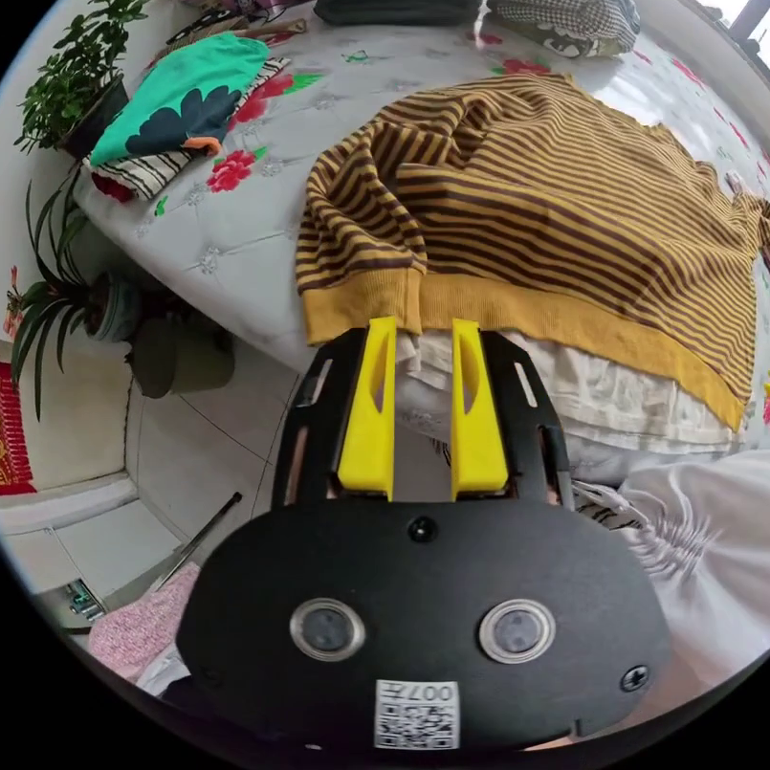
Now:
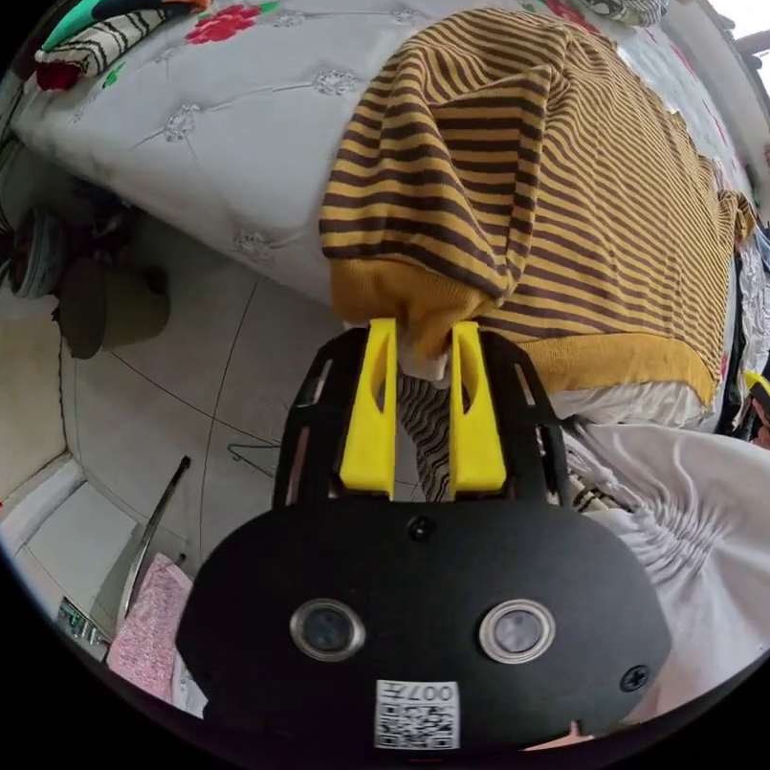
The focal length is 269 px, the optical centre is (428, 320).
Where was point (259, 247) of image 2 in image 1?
[260, 343]
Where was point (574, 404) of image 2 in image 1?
hidden
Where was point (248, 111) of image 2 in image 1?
[245, 254]
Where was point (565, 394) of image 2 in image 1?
hidden
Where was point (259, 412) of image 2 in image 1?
hidden
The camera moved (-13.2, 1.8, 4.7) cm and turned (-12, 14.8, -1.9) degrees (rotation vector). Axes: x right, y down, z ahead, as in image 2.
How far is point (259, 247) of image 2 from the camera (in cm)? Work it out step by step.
Same point in image 1: (260, 343)
Lens distortion: too large to triangulate
Depth by eye ≈ 15.8 cm
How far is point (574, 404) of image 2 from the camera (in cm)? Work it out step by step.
Same point in image 1: hidden, so can't triangulate
Depth by eye ≈ 24.2 cm
